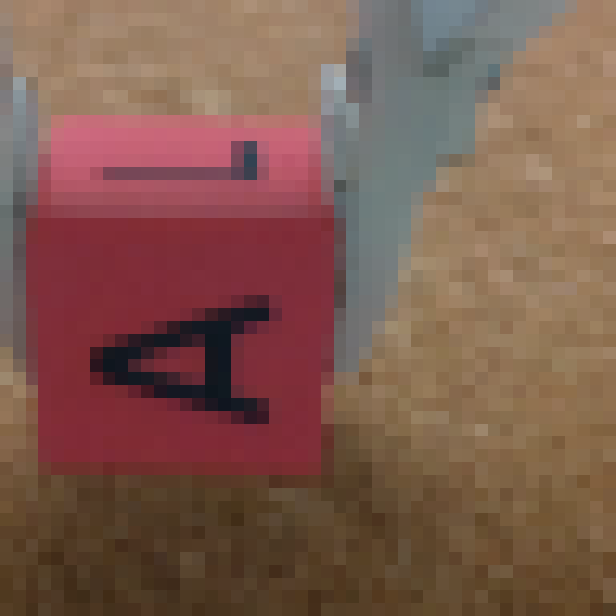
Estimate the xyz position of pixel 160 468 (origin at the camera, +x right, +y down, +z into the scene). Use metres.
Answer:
(-0.022, 0.024, 0.202)

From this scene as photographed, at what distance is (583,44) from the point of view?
29.0 centimetres

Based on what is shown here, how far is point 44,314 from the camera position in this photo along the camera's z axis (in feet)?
0.609

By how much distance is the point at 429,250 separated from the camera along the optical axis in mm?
238

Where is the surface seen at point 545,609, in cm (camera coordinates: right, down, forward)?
(3.2, 4.1, 18.7)

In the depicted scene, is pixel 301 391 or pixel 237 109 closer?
pixel 301 391

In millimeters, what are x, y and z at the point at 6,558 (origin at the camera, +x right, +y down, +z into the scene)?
(-42, 35, 185)

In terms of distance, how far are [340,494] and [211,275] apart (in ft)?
0.128

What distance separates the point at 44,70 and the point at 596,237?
0.371 ft

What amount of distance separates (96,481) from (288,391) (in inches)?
1.23

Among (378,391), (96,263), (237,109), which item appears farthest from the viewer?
(237,109)

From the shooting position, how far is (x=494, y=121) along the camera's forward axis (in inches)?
10.56

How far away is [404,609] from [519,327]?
61 millimetres

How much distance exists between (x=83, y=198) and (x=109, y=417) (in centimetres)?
3.6

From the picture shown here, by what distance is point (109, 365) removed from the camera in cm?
19.2

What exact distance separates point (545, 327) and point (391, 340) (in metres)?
0.026

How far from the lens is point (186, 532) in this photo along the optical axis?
19.1cm

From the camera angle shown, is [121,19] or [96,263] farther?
[121,19]

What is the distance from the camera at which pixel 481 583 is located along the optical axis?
0.189 m

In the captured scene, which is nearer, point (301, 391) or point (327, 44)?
point (301, 391)

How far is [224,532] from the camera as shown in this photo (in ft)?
0.628

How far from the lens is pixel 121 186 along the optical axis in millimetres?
181

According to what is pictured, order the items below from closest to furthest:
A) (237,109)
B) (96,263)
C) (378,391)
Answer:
(96,263) < (378,391) < (237,109)
